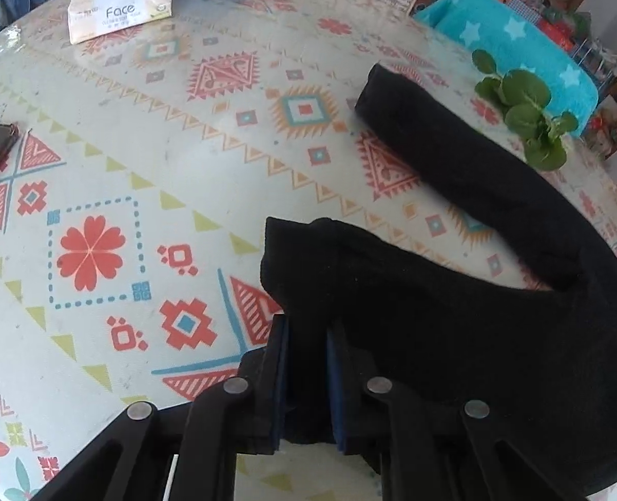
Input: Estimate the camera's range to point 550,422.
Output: About 180 mm from the camera.
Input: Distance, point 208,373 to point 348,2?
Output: Somewhere around 586 mm.
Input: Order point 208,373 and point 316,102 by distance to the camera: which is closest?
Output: Point 208,373 is nearer.
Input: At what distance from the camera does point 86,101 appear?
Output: The camera is 219 mm from point 86,101.
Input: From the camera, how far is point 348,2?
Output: It's 427 mm away.
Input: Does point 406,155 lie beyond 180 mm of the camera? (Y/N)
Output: Y
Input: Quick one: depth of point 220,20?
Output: Point 220,20 sits about 316 mm away.
